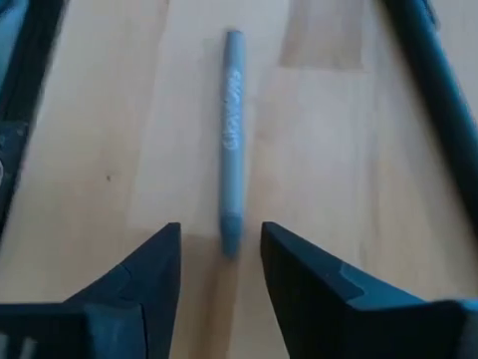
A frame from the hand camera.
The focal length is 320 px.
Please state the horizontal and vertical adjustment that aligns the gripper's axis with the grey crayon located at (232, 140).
It's 0.3 cm to the right and 2.9 cm up.
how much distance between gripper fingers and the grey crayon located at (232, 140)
3.4 cm away.
